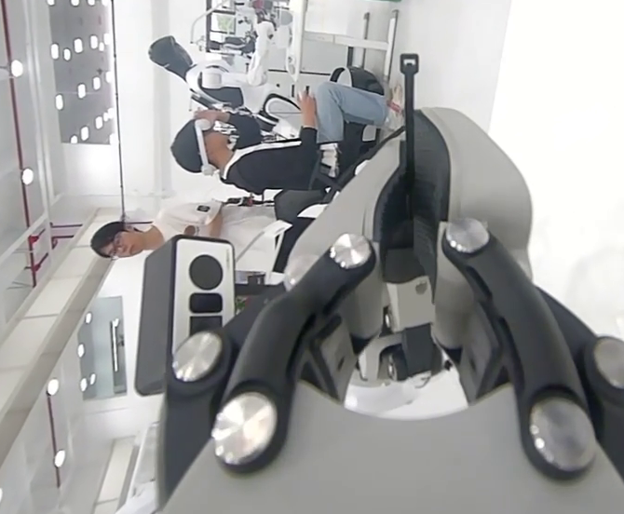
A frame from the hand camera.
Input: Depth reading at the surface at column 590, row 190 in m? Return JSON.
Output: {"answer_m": 0.30}
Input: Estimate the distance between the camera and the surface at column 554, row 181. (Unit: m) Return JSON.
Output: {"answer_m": 0.34}
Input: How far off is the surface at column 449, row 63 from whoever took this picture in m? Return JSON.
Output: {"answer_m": 1.75}
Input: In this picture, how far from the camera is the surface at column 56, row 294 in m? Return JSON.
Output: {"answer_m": 6.96}
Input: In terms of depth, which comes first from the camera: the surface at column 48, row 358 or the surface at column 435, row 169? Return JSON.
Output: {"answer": "surface at column 435, row 169"}
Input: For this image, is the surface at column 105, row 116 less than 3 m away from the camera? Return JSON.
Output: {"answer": false}
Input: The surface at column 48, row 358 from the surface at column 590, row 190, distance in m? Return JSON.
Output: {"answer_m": 7.07}
